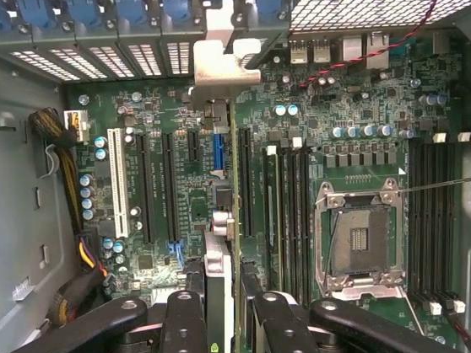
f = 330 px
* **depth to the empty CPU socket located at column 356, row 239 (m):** 0.28
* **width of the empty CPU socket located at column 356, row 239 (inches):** 3
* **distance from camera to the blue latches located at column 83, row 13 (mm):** 143
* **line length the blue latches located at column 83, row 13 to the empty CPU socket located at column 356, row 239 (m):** 0.26
